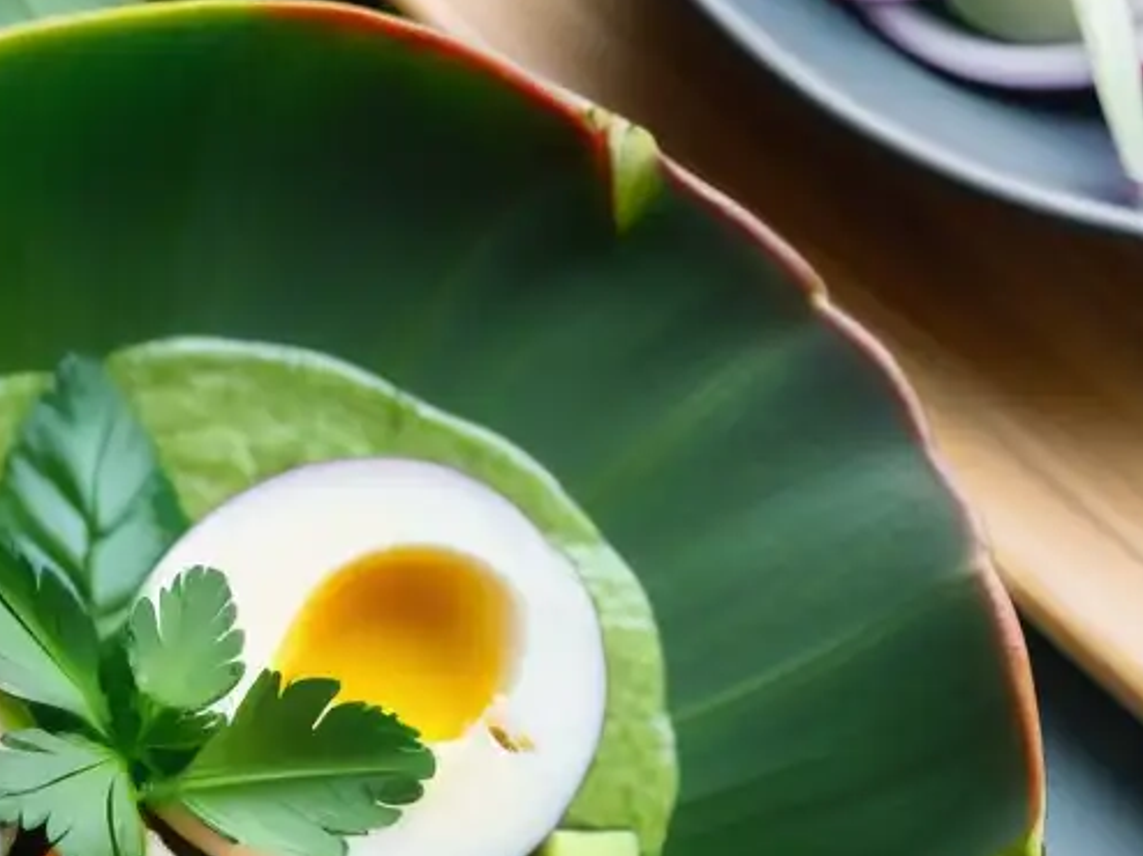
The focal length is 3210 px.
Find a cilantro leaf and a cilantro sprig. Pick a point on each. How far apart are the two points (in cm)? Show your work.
Cilantro leaf: pixel (301, 773), depth ≈ 37.5 cm
Cilantro sprig: pixel (144, 672), depth ≈ 37.8 cm
Difference across the image ≈ 2.2 cm
Depth difference = 37.8 − 37.5 = 0.3 cm
Total distance = √(difference across the image² + depth difference²) = √(2.2² + 0.3²) = 2.2 cm
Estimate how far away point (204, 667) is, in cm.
37.8
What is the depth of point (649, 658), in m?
0.405
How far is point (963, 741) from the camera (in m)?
0.396
